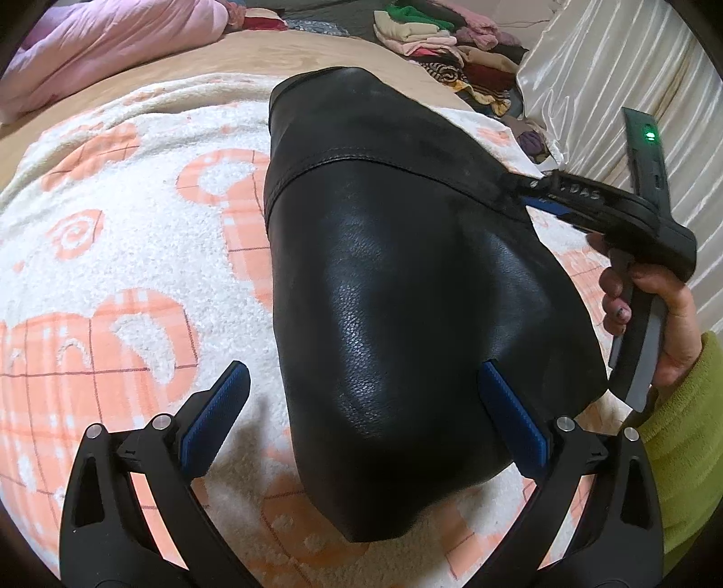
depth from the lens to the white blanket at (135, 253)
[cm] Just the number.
14.8
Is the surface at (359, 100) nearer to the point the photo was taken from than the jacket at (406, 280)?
no
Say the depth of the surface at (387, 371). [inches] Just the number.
3.4
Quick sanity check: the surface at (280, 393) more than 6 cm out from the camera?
yes
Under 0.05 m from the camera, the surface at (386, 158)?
no
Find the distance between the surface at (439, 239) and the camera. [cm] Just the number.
10.7
